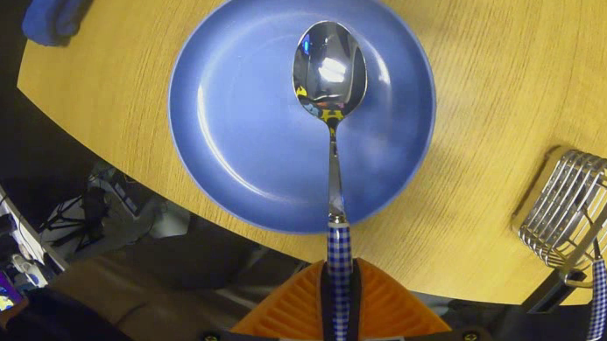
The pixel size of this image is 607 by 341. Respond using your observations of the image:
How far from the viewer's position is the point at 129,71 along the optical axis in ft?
0.849

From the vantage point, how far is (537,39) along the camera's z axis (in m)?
0.158

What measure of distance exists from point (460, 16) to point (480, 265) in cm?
26.8

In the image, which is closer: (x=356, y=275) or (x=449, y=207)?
(x=356, y=275)

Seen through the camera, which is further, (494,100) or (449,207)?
(449,207)

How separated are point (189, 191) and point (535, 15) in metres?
0.383

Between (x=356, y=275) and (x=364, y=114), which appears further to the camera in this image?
(x=364, y=114)

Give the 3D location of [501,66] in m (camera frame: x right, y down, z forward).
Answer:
(0.158, -0.096, 0.177)

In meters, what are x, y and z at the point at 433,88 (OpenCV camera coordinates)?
(0.086, -0.063, 0.171)

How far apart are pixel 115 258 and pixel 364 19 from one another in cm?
42.6

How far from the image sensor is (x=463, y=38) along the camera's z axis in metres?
0.179

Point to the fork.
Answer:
(597, 302)

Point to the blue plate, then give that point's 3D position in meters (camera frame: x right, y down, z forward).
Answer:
[231, 114], at (-0.061, -0.053, 0.231)

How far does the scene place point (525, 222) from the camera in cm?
19.0

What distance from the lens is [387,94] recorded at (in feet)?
0.660

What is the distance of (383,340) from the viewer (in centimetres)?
7.0

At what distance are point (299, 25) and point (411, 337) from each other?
231mm

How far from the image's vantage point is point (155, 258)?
36.1 cm

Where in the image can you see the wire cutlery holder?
(586, 210)

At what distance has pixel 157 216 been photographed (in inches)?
43.76
